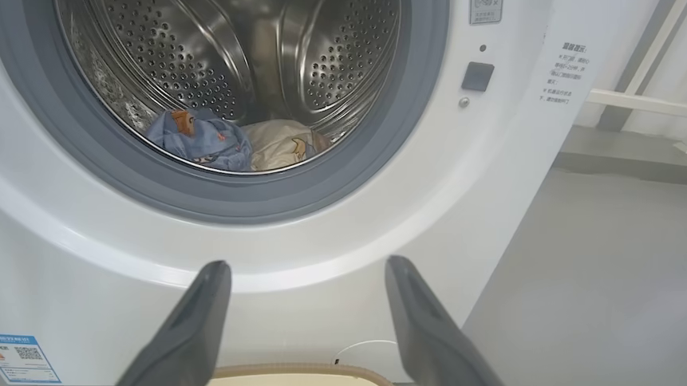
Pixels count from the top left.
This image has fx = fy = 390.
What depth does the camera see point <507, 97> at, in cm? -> 32.1 cm
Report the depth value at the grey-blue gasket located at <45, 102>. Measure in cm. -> 27.0 cm
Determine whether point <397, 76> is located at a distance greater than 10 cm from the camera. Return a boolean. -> true
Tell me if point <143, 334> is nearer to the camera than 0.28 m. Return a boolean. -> false
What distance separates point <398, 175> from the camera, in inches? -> 14.2 in
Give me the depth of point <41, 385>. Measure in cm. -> 46.8 cm
